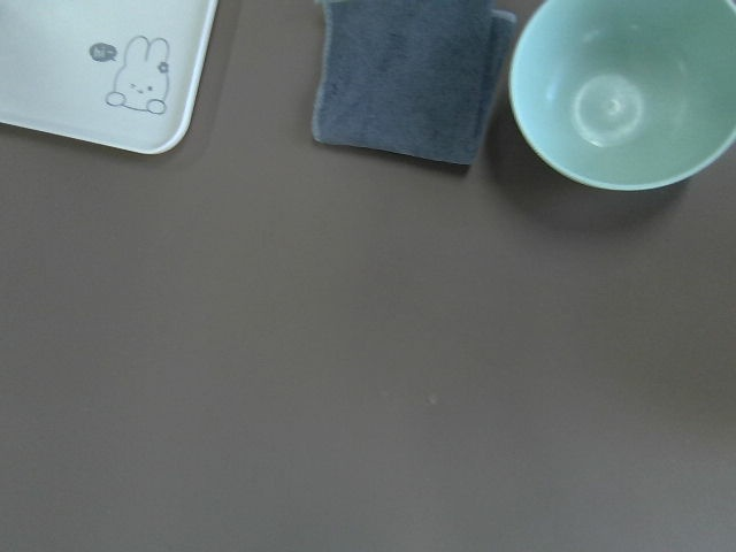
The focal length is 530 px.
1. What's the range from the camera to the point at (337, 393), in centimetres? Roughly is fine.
40 centimetres
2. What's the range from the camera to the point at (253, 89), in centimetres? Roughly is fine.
43 centimetres
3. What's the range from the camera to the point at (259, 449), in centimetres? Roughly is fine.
41 centimetres
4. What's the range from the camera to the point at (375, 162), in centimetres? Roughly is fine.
40 centimetres
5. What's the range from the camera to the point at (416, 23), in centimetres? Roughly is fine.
41 centimetres
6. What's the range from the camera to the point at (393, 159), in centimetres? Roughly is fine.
40 centimetres
